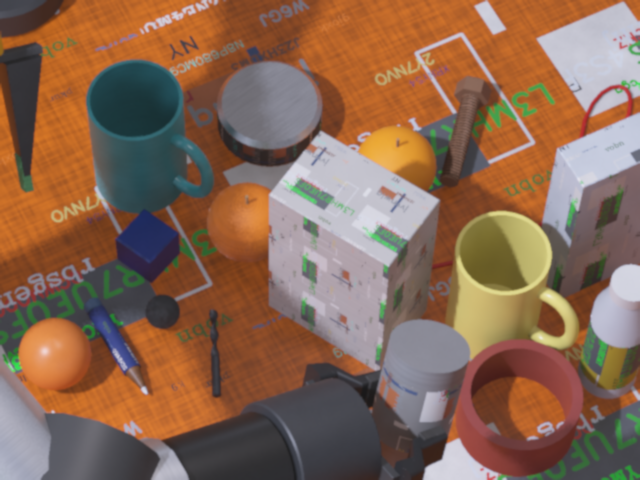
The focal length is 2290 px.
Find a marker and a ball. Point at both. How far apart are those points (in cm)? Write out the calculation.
Marker: pixel (115, 341), depth ≈ 175.5 cm
Ball: pixel (162, 311), depth ≈ 175.6 cm
Gap across the image ≈ 4.3 cm
Depth gap = 175.6 − 175.5 = 0.1 cm
Distance = √(gap across the image² + depth gap²) = √(4.3² + 0.1²) = 4.3 cm
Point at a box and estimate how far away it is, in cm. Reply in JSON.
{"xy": [349, 248], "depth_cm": 163.1}
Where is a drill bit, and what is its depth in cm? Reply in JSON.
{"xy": [215, 356], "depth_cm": 175.8}
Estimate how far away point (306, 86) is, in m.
1.850
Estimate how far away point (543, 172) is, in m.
1.855
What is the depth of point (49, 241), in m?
1.814
